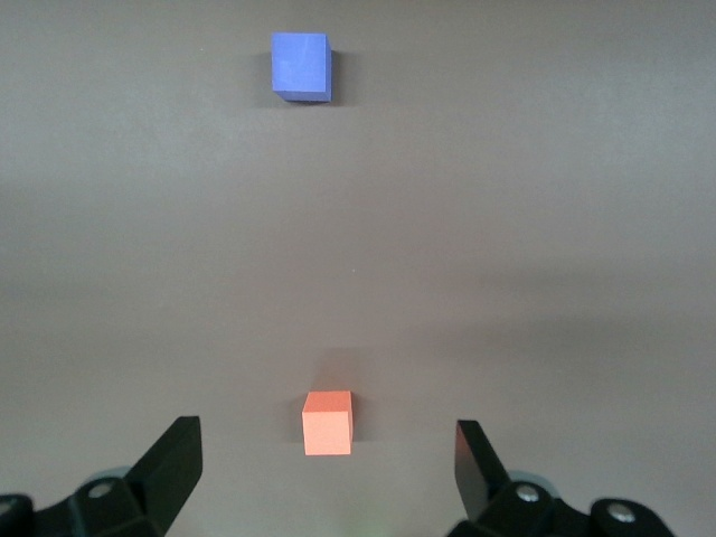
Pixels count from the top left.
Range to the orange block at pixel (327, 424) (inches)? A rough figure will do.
about 22 in

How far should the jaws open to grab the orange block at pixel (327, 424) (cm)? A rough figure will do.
about 7 cm

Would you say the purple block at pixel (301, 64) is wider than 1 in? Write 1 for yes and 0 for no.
1

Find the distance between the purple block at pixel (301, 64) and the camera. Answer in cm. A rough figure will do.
about 46 cm

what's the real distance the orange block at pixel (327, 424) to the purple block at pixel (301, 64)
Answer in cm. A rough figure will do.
about 43 cm

